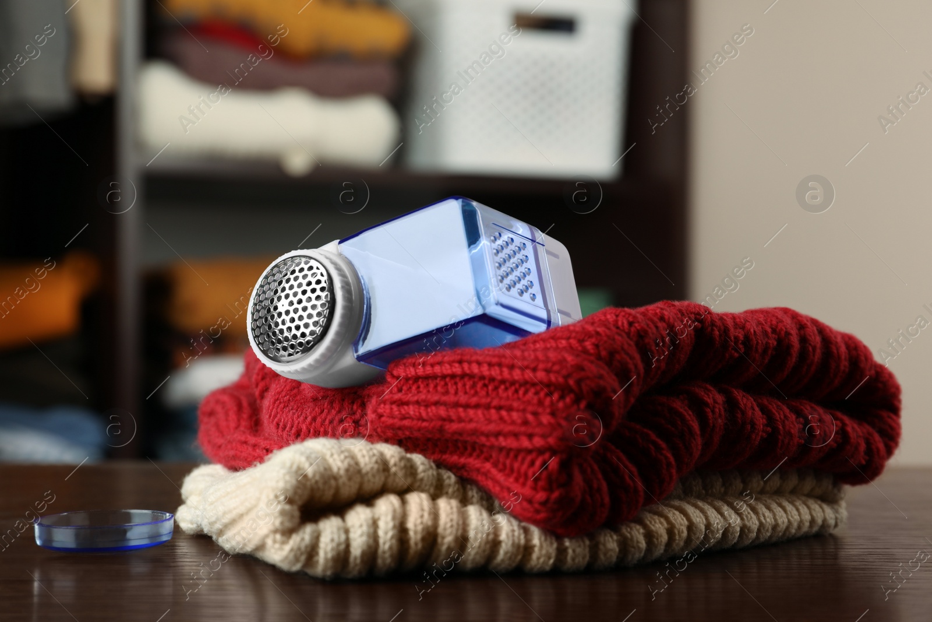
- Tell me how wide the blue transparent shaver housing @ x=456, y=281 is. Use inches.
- Around 2.5in, I'd say.
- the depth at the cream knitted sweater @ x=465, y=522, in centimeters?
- The depth is 53.7cm.
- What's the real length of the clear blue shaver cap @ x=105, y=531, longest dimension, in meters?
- around 0.059m
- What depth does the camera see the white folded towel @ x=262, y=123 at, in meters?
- The white folded towel @ x=262, y=123 sits about 1.425m away.
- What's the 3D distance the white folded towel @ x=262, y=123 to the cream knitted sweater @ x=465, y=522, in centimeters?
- approx 95.5cm
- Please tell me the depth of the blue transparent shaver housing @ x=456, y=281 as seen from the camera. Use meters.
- 0.559m.
